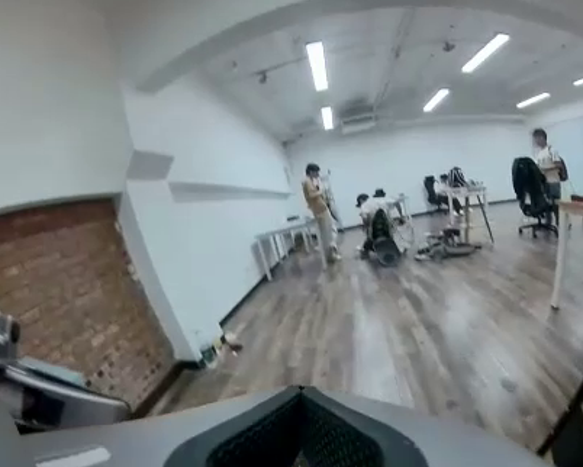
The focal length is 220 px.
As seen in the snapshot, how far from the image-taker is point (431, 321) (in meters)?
1.26

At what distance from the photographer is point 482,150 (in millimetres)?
5070

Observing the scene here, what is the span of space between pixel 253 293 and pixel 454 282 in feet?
7.94

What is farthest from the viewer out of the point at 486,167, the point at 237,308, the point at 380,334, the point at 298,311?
the point at 486,167

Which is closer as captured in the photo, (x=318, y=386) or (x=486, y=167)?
(x=318, y=386)

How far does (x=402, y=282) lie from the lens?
2025 mm

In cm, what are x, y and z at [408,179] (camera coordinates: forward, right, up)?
(577.7, 325.6, 164.4)

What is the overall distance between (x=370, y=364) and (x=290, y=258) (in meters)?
3.45

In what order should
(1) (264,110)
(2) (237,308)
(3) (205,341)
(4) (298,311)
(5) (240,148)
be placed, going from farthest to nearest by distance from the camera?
(1) (264,110), (5) (240,148), (2) (237,308), (4) (298,311), (3) (205,341)

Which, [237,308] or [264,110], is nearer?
[237,308]

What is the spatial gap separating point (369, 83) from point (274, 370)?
5568mm

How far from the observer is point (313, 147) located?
6.29 m

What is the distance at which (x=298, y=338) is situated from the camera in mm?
1525

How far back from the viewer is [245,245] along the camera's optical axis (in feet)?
10.13

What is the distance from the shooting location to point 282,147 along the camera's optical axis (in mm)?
6425

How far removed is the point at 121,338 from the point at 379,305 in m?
1.95

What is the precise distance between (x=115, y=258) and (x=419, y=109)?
695.3 cm

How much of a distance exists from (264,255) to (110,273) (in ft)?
8.12

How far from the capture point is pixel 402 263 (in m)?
2.55

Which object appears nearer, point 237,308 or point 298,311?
point 298,311

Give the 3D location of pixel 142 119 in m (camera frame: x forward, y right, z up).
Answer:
(1.311, -1.002, 0.817)

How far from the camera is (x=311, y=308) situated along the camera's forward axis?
1991 mm

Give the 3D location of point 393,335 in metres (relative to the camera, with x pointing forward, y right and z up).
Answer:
(1.242, 0.685, -0.659)
